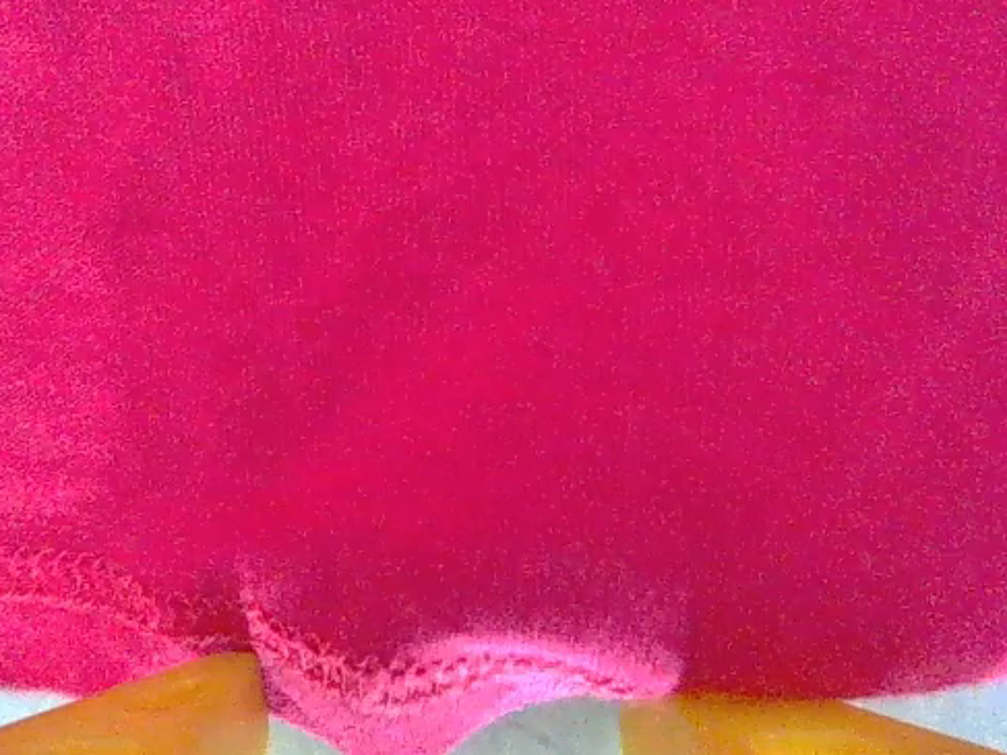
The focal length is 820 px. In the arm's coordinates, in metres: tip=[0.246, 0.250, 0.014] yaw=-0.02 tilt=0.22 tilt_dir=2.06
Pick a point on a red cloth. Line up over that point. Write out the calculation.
Red cloth: at (468, 303)
Where the gripper would land: (441, 694)
Error right in the picture ≈ 0.003 m
Error up in the picture ≈ 0.045 m
Picture right, in the arm's axes = (cos(yaw), sin(yaw)) = (cos(-0.02), sin(-0.02)) = (1.000, -0.020)
Picture up, in the arm's axes = (-sin(yaw), cos(yaw)) = (0.020, 1.000)
Move = error right × picture right + error up × picture up = 0.003 × (1.000, -0.020) + 0.045 × (0.020, 1.000) = (0.004, 0.045) m
Target = tip + move = (0.246, 0.250) + (0.004, 0.045) = (0.250, 0.295) m
Distance to move = √(0.004² + 0.045²) = 0.045 m
Lined up before the move (within 0.02 m)? 0.045 ≥ 0.02, so no
